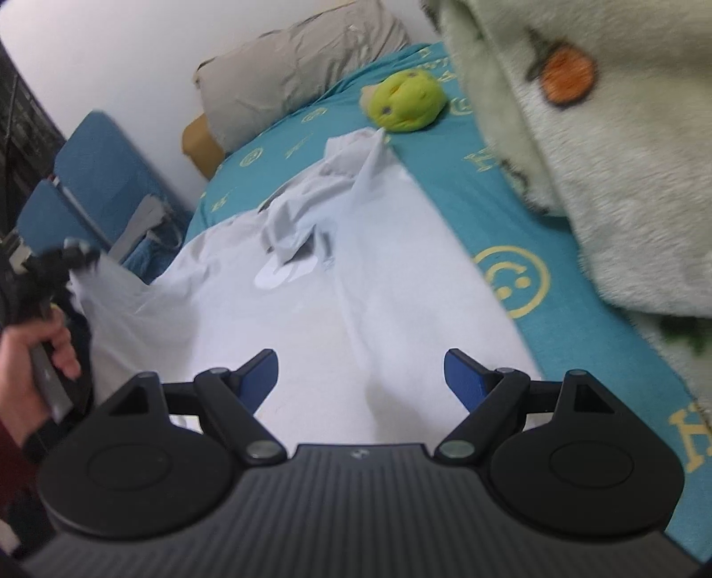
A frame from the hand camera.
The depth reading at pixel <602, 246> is 0.165 m.
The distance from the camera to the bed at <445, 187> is 0.365 m.
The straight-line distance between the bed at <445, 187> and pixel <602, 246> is 0.223 m.
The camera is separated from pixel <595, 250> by 0.173 m.
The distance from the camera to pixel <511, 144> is 0.241 m.
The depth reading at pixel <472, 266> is 0.258 m.
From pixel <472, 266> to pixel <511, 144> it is 0.110 m.
